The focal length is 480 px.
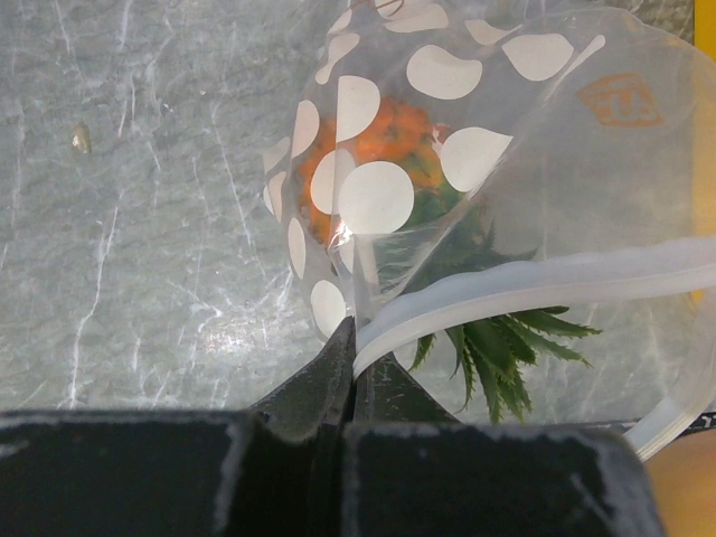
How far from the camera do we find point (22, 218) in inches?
13.94

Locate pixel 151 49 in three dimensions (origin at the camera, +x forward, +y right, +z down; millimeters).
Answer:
(323, -135, -144)

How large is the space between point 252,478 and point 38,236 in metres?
0.39

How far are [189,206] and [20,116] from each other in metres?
0.12

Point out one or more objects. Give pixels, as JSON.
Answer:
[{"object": "clear dotted zip-top bag", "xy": [537, 145]}, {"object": "orange pineapple", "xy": [392, 140]}]

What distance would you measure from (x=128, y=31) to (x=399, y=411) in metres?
0.34

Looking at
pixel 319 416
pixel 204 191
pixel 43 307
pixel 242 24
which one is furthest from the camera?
pixel 43 307

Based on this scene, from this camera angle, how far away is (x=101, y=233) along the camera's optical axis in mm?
354

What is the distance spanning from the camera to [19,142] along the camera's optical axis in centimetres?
34.1

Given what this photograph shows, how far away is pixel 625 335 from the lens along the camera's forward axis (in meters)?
0.36

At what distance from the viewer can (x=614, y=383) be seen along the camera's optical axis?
1.206 feet

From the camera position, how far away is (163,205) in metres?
0.35

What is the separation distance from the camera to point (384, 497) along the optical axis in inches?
1.21

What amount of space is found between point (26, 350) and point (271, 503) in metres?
0.42

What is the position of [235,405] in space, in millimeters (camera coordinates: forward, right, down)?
(384, -95, 108)

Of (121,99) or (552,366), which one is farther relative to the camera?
(552,366)

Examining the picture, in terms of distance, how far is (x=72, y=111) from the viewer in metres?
0.34

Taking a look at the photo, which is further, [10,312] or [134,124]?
[10,312]
